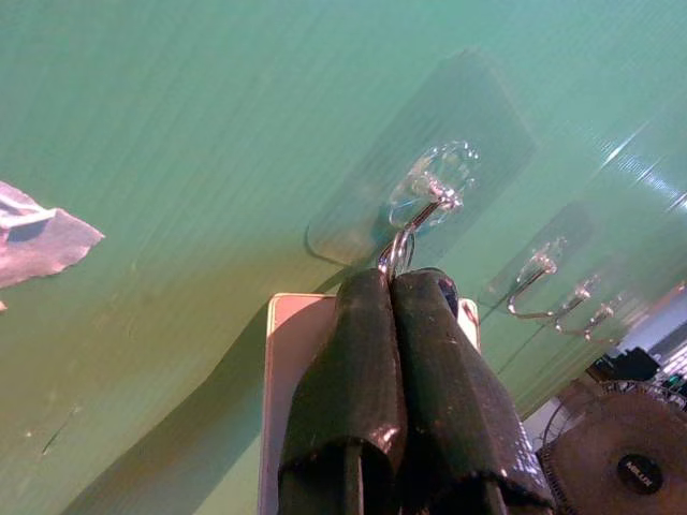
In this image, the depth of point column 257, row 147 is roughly 8.2cm.
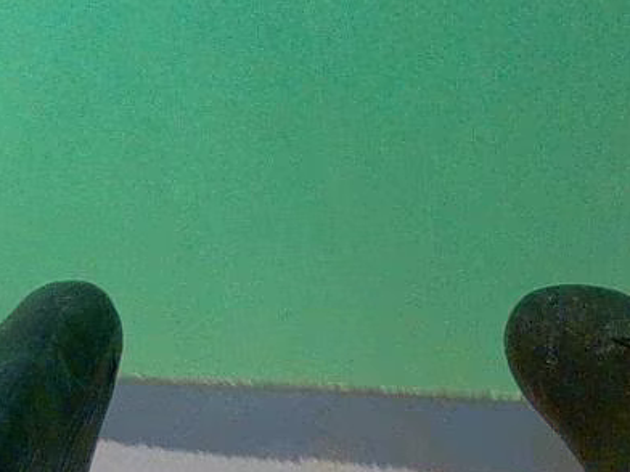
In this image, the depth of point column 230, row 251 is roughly 22.3cm.
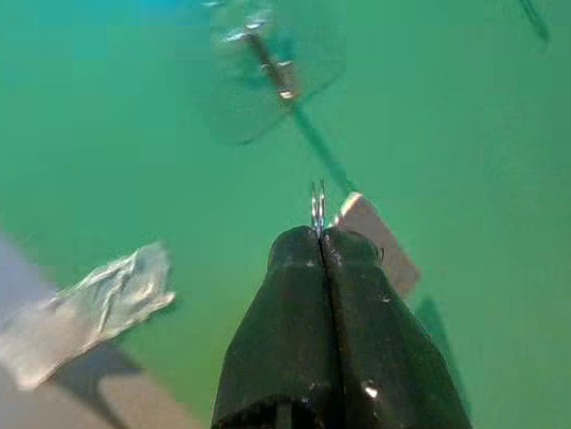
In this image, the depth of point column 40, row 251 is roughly 13.2cm.
